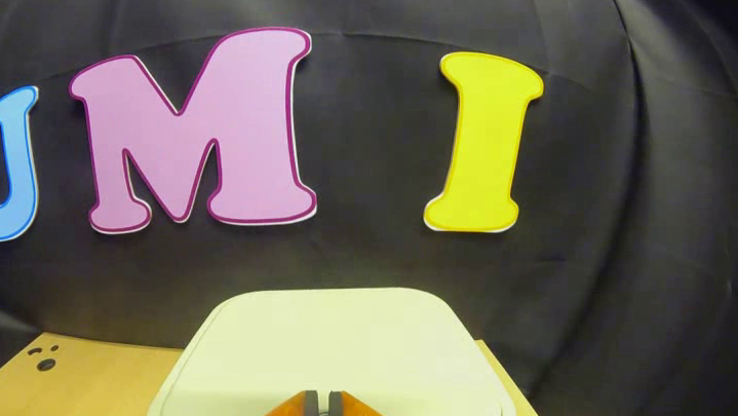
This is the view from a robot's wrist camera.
What distance separates pixel <217, 271> from the camera, in cm?
Answer: Roughly 46.1 cm
camera to pixel <303, 50> distance pls
[cm]
Answer: Roughly 38.1 cm
Measure how much further back pixel <510, 133> is relative to pixel <288, 364>. [cm]
Answer: Roughly 26.8 cm
